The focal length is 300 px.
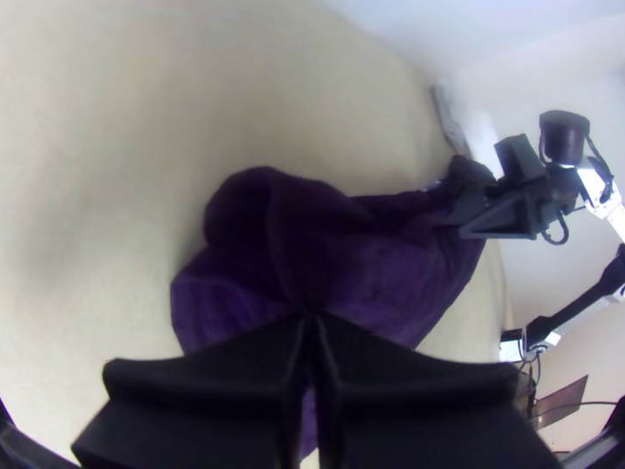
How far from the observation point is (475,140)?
1.933ft

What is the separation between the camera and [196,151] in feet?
0.46

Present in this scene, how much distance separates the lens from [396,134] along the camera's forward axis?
1.143 ft

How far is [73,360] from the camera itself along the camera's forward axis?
7.6 cm

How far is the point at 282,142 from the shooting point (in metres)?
0.19

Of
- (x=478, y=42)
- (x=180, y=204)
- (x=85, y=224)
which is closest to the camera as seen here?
(x=85, y=224)

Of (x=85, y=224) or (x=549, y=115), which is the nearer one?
(x=85, y=224)

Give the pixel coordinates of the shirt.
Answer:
(348, 252)

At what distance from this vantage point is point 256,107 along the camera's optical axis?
0.18 meters

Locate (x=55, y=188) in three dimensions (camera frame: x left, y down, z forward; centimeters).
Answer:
(10.2, -1.9, 8.5)

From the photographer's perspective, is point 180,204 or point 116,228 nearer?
point 116,228

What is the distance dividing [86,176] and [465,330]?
0.46m

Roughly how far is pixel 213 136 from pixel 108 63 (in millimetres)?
75

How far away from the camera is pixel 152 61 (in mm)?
129

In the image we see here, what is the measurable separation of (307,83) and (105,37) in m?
0.17

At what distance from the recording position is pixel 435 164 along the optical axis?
0.45 m

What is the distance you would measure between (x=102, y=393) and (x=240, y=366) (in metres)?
0.08

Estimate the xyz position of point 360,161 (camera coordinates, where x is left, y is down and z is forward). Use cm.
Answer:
(-4.3, -6.5, 26.1)
